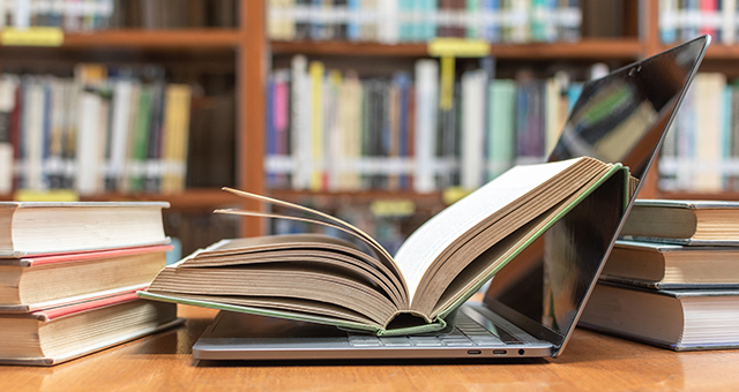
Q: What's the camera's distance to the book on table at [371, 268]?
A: 48.2 centimeters
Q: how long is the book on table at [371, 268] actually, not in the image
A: 30.8 centimeters
